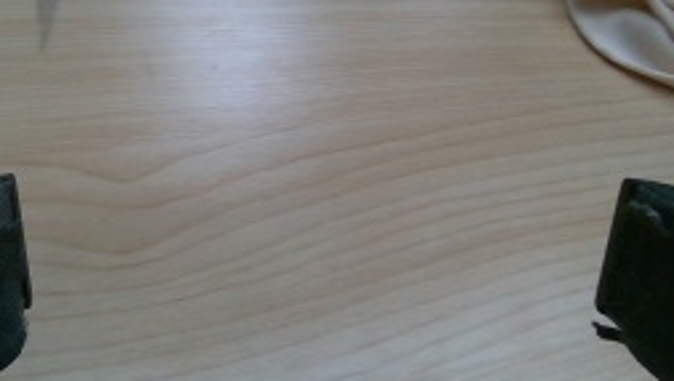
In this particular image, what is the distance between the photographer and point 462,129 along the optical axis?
0.670ft

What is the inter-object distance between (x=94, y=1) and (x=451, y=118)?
0.14 metres

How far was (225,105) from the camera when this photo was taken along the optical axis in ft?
0.61

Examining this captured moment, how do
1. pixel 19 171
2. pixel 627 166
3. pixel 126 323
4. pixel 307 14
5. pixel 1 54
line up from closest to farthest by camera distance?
pixel 126 323 → pixel 19 171 → pixel 1 54 → pixel 627 166 → pixel 307 14

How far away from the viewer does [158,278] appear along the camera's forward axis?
0.14 metres

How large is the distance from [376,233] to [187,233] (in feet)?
0.17

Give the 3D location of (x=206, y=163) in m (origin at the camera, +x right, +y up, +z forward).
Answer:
(-0.039, 0.008, 0.168)

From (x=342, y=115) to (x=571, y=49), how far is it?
11.8 cm

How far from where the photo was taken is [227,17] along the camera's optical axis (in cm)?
22.3

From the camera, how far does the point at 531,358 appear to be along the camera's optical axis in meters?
0.15

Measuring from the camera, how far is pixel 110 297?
0.13 m

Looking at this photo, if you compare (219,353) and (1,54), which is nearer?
(219,353)

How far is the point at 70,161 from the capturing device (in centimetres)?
15.7

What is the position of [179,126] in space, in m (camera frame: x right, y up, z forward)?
(-0.049, 0.020, 0.176)

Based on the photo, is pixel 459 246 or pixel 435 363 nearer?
pixel 435 363

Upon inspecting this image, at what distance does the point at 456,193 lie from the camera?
18.2cm

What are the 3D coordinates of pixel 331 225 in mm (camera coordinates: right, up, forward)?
(-2, -10, 163)

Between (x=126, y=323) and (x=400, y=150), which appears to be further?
(x=400, y=150)

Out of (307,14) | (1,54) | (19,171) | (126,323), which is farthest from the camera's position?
(307,14)

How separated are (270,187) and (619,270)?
98mm

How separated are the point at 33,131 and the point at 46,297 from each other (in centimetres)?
5.9

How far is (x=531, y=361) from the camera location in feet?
0.48

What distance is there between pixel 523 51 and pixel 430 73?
0.158 ft
